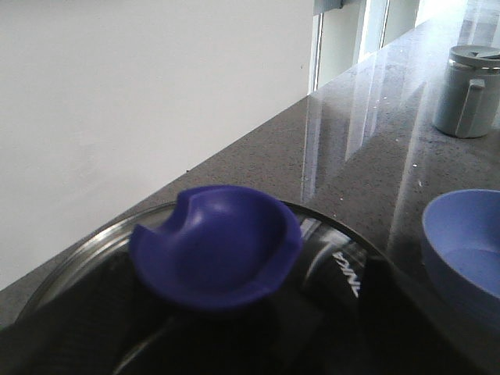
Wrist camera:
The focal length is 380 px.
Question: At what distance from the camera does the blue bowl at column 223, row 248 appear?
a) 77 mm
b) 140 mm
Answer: b

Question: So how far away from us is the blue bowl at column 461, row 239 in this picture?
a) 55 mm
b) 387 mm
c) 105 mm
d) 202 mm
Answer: b

